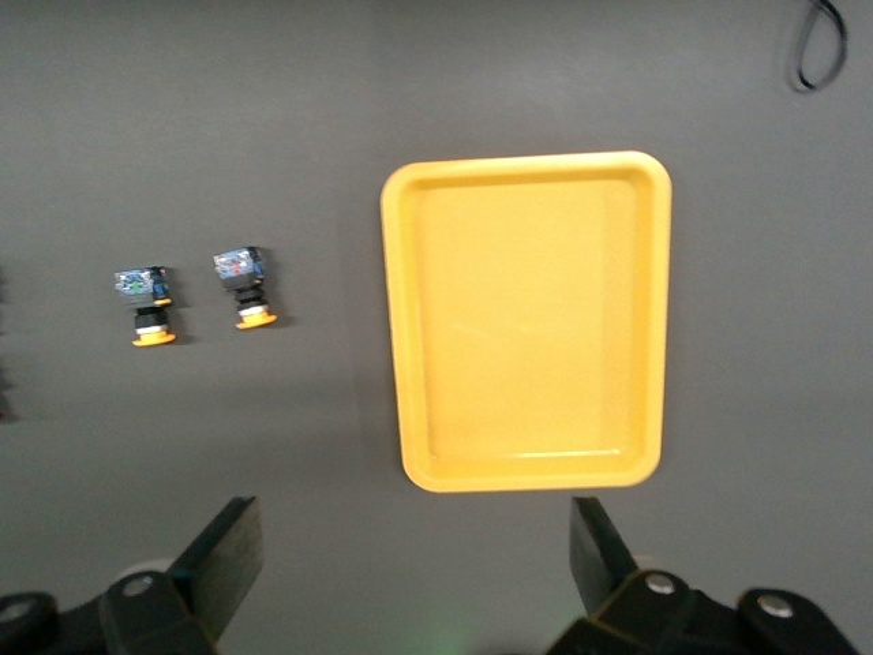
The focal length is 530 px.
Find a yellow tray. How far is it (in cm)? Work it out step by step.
Pixel: (528, 262)
Edges: (524, 157), (540, 488)
Span in pixels = √((540 − 524)² + (488 − 157)²) = 331 px
Actual span ≈ 33.4 cm
Depth = focal length × actual span ÷ span in pixels = 530 × 33.4 ÷ 331 = 53.5 cm
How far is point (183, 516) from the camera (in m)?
0.61
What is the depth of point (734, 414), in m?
0.56
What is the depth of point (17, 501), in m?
0.62
